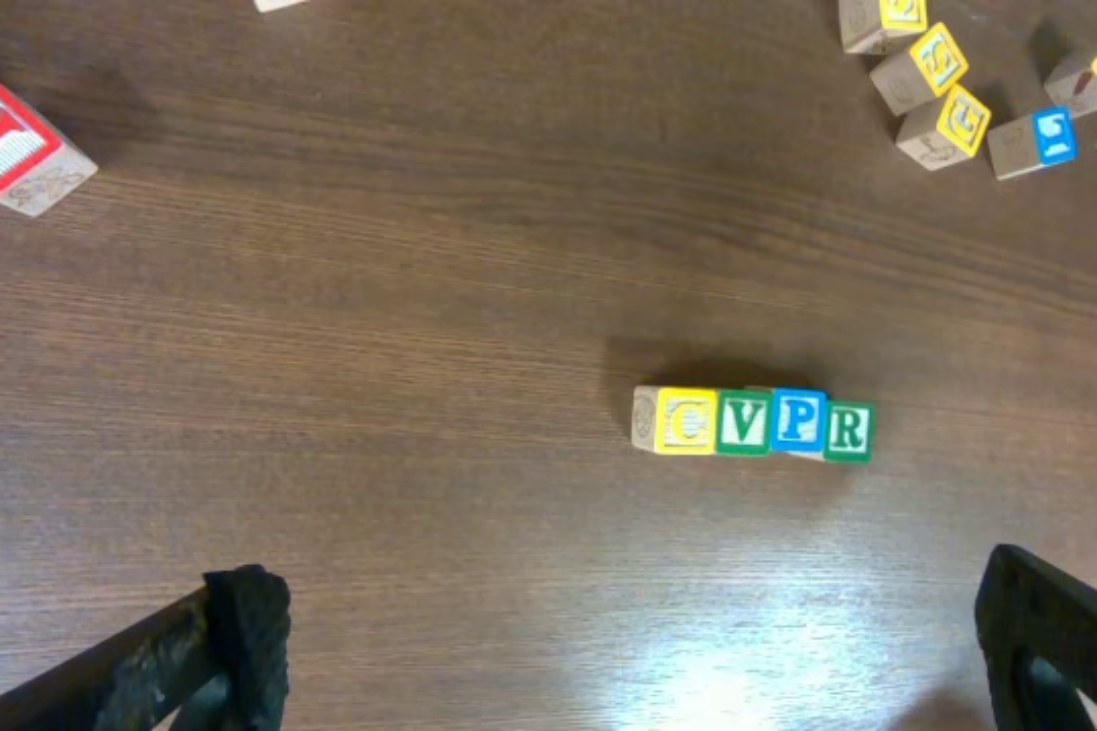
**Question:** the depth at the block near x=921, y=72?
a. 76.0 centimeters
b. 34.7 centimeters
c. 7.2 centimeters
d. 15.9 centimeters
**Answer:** b

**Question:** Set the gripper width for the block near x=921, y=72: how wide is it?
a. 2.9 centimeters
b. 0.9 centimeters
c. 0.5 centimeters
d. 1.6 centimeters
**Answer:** a

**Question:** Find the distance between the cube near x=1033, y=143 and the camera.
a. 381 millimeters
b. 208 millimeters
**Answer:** a

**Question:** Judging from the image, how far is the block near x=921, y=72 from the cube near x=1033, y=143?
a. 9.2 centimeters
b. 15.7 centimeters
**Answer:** a

